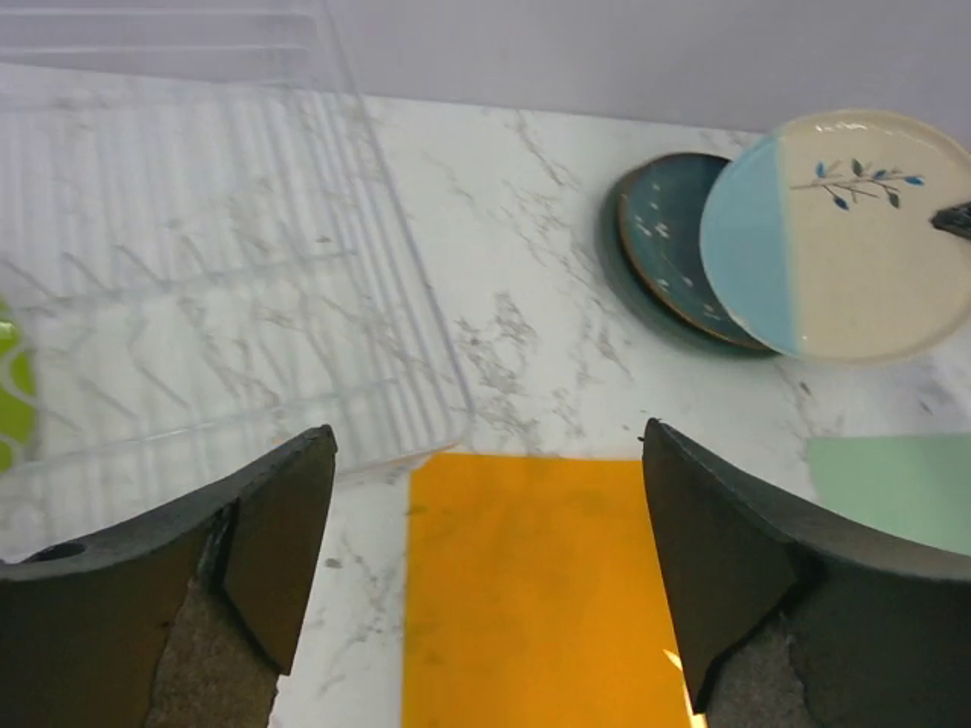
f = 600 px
> Left or right: where is the dish rack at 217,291 relative to the jaws?
Left
> To grab the small lime green plate at 18,387, do I steer left or right?
Left
> Tell me whether the jaws would still fall short of the small lime green plate at 18,387 once pushed 21 cm along their axis.
No
> Moving forward 50 cm along where it's aimed, does the hand stay short of the dish rack?
No
